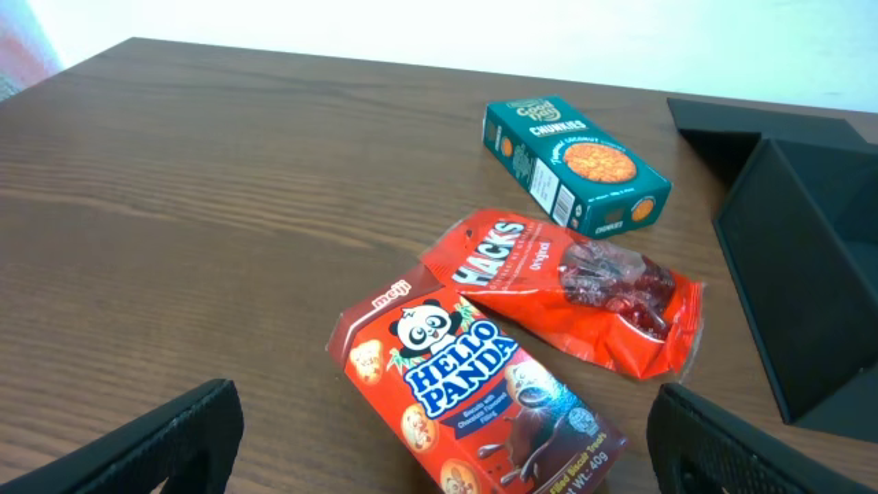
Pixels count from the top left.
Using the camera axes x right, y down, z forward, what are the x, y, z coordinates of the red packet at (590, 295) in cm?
(8.3, 2.7, 25.0)
